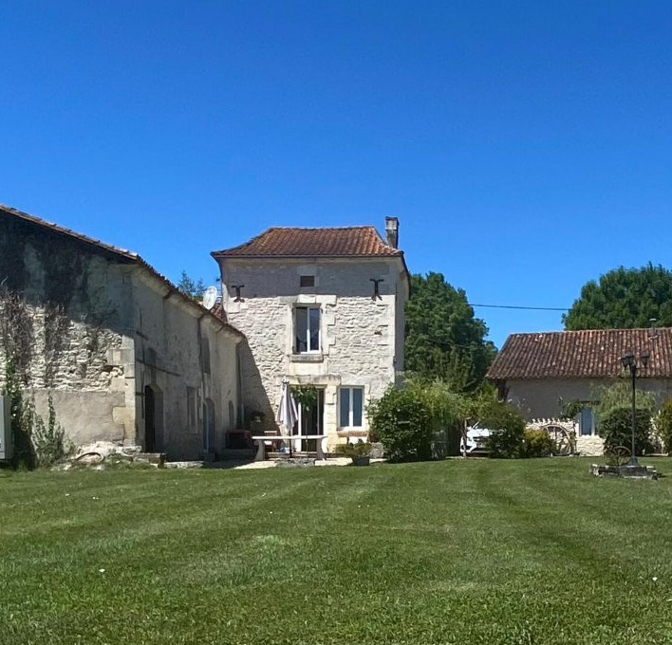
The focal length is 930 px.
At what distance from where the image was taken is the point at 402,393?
79.5 feet

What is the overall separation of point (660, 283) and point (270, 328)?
33460 mm

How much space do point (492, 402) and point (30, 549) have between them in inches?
811

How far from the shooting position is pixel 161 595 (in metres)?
5.28

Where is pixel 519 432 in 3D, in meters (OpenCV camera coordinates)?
(5.14, 3.06, 25.89)

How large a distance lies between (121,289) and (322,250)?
1115 centimetres

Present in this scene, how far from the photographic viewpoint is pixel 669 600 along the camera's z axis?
492cm

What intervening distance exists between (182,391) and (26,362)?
4834 millimetres

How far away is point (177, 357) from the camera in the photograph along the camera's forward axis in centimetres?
2447

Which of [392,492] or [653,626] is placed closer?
[653,626]

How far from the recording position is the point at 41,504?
37.0ft

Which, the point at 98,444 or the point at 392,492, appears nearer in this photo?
the point at 392,492

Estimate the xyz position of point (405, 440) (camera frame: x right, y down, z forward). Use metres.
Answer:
(1.80, 3.03, 23.89)

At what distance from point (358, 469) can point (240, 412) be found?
41.7 ft

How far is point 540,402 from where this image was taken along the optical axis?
32.6 m

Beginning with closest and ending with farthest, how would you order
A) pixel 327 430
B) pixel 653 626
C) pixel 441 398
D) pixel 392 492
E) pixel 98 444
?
pixel 653 626
pixel 392 492
pixel 98 444
pixel 441 398
pixel 327 430

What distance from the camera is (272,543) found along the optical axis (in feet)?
23.4

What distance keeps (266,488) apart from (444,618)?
9.33 meters

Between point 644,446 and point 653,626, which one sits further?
point 644,446

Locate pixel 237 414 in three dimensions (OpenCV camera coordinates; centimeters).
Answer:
(-328, 306, 3133)

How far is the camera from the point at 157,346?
22.9 meters

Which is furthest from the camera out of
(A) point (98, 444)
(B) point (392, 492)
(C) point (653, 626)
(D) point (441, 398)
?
(D) point (441, 398)

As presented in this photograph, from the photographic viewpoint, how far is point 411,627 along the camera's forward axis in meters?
4.49
